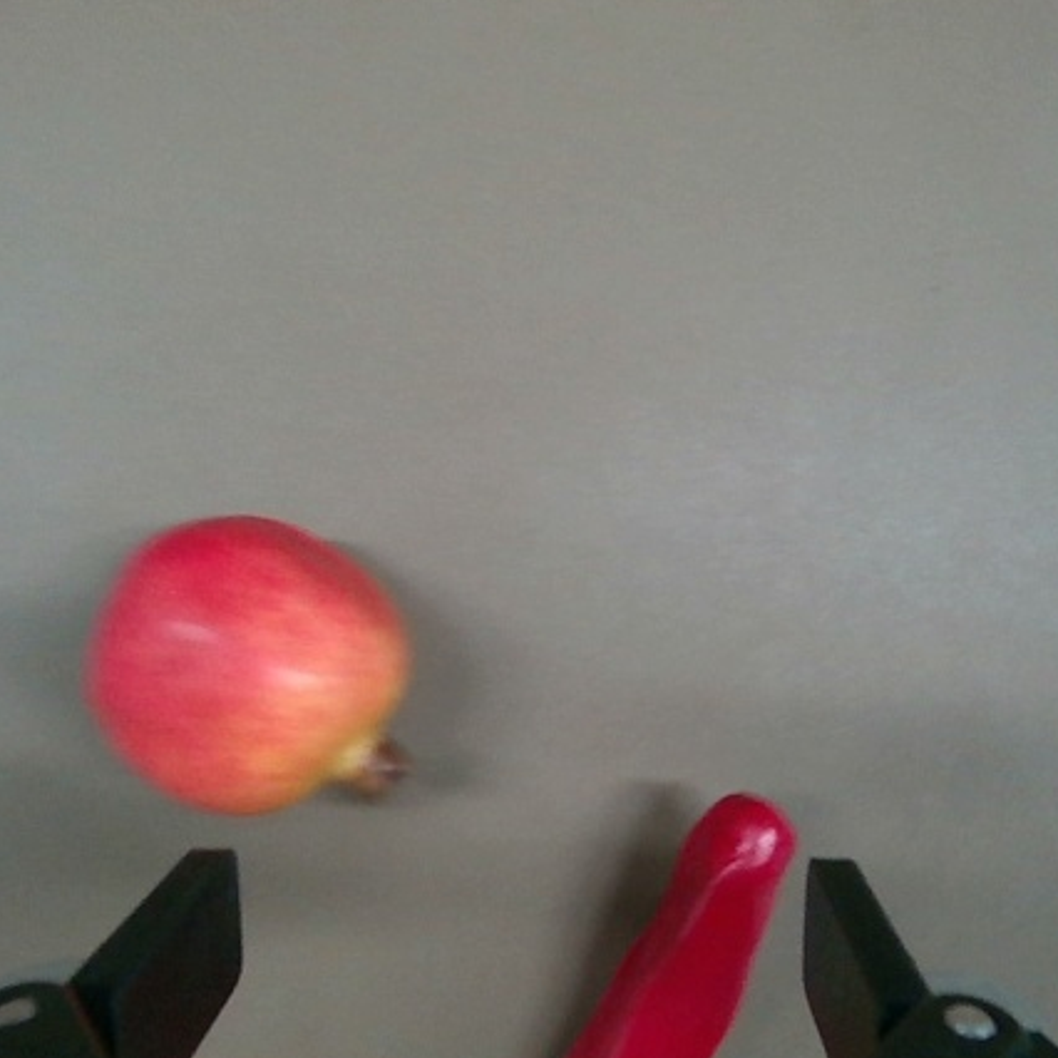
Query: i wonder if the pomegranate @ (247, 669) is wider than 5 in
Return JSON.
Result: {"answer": false}
